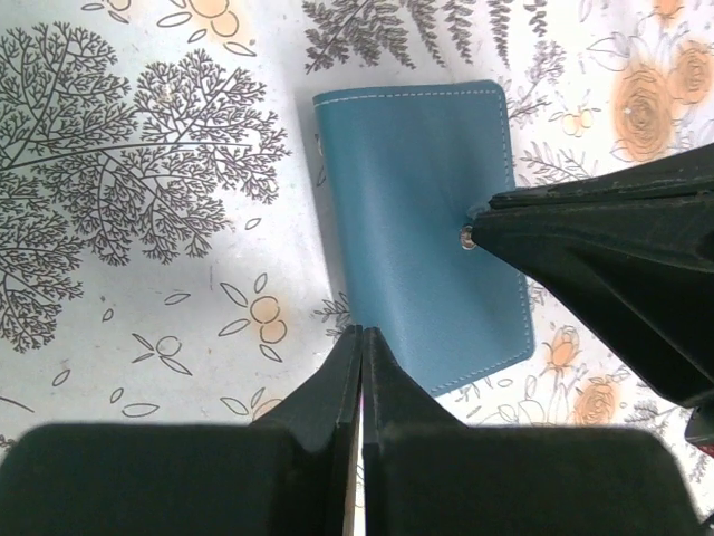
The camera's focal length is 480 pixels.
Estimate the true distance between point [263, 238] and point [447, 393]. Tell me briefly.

roughly 96 millimeters

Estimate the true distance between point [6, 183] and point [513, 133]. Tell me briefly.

roughly 172 millimeters

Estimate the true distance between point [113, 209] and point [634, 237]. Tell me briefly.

roughly 137 millimeters

